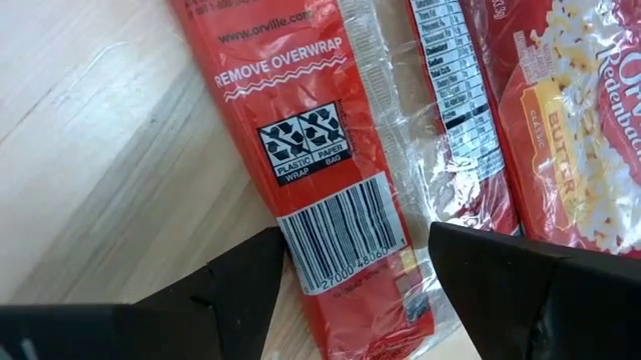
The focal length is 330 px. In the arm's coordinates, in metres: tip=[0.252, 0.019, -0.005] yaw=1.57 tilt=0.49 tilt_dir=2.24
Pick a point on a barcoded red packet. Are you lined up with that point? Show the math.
Barcoded red packet: pixel (321, 190)
Spot straight below the gripper: (353, 239)
Offset right in the picture ≈ -0.013 m
Offset up in the picture ≈ 0.017 m
Picture right, in the arm's axes = (cos(yaw), sin(yaw)) = (cos(1.57), sin(1.57)) = (0.001, 1.000)
Picture up, in the arm's axes = (-sin(yaw), cos(yaw)) = (-1.000, 0.001)
Move = offset right · picture right + offset up · picture up = -0.013 · (0.001, 1.000) + 0.017 · (-1.000, 0.001) = (-0.017, -0.013) m
New position = tip + move = (0.252, 0.019) + (-0.017, -0.013) = (0.235, 0.006) m
Distance to move = √((-0.017)² + (-0.013)²) = 0.021 m
Lined up (within 0.02 m)? 0.021 ≥ 0.02, so no
